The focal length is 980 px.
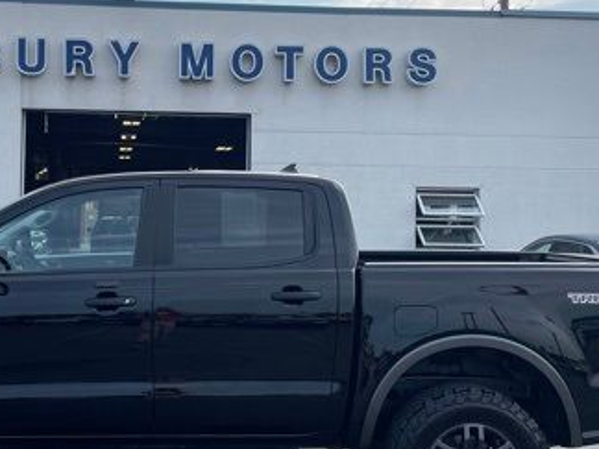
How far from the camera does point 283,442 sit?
5.37 m

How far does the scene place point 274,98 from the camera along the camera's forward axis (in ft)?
61.8

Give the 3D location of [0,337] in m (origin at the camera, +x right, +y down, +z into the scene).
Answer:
(-1.57, 0.60, 5.01)

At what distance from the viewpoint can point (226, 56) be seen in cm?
1864

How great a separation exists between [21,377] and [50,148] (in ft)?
74.8

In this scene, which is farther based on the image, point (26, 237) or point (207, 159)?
point (207, 159)

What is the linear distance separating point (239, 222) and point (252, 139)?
13.3 m

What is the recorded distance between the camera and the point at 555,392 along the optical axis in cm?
550

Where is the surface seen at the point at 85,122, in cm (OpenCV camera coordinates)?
(-494, -236, 2218)

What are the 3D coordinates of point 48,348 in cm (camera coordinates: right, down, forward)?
(-132, 65, 505)

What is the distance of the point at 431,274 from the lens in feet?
17.7

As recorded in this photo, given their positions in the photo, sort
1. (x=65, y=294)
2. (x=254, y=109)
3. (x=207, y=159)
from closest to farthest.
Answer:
(x=65, y=294), (x=254, y=109), (x=207, y=159)

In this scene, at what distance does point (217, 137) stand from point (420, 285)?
18.4 meters

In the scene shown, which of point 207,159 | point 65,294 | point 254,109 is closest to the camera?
point 65,294

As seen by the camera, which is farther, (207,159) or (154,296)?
(207,159)

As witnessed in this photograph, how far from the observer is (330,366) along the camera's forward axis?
17.3ft

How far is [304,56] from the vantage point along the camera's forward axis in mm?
18892

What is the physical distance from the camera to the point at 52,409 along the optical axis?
5.05 m

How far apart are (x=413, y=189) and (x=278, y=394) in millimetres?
14190

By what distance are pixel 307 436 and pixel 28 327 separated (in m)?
1.62

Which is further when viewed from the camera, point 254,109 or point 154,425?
point 254,109

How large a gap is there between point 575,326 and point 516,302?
1.11ft

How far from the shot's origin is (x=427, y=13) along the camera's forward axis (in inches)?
759
